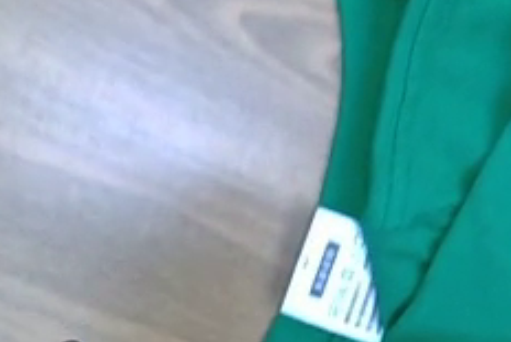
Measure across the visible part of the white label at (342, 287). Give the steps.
Actual size ≈ 2.7 cm
Opposite edges: (329, 329), (360, 235)
Size in pixels = √((360 − 329)² + (329 − 235)²) = 99 px
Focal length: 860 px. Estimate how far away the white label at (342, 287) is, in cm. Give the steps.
Distance = focal length × actual size ÷ size in pixels = 860 × 2.7 ÷ 99 = 23.5 cm
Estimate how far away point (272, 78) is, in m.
0.241
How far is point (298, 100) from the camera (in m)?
0.242
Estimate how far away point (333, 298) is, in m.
0.236
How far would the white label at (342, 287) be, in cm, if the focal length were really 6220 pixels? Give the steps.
Distance = focal length × actual size ÷ size in pixels = 6220 × 2.7 ÷ 99 = 169.6 cm
